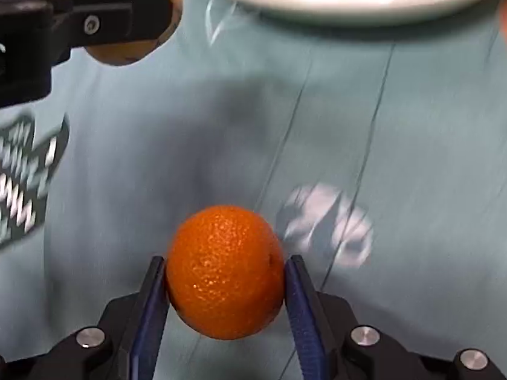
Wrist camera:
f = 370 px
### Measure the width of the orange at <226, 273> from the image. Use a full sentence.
The true width of the orange at <226, 273> is 3.6 cm.

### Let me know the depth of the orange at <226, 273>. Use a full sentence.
The depth of the orange at <226, 273> is 10.4 cm.

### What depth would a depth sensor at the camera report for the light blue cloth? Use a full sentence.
In camera coordinates, the light blue cloth has a depth of 15.0 cm.

